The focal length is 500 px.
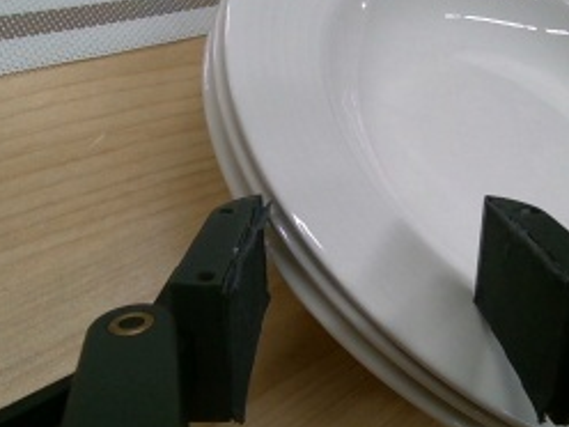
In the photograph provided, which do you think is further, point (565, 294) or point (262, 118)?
point (262, 118)

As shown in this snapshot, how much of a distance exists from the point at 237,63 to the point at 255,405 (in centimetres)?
8.4

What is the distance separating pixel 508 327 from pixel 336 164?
46 millimetres

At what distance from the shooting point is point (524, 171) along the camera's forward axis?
0.569ft

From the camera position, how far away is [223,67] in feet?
0.358

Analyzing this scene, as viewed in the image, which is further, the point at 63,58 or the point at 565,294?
the point at 63,58

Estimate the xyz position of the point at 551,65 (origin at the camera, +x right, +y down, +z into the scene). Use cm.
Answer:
(11.1, -6.1, 19.6)

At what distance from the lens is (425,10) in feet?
0.597

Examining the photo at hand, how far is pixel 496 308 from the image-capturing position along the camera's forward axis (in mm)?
86

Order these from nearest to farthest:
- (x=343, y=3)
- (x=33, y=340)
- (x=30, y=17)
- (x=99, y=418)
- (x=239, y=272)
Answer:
(x=99, y=418) → (x=239, y=272) → (x=33, y=340) → (x=343, y=3) → (x=30, y=17)

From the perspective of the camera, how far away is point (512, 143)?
179 millimetres

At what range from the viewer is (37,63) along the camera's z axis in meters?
0.168

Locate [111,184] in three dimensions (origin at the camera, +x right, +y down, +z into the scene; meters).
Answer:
(-0.051, -0.009, 0.152)

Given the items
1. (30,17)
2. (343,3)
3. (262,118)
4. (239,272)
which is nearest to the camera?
(239,272)

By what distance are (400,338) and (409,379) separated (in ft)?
0.036

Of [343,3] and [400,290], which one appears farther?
[343,3]

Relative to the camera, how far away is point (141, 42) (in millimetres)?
186

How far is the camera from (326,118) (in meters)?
0.112

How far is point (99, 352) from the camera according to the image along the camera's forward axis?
63 mm

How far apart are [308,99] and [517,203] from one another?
2.00 inches

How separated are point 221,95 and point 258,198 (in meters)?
0.027

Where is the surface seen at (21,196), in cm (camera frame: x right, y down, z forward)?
(-7.1, -0.5, 14.2)

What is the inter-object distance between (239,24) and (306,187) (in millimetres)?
45
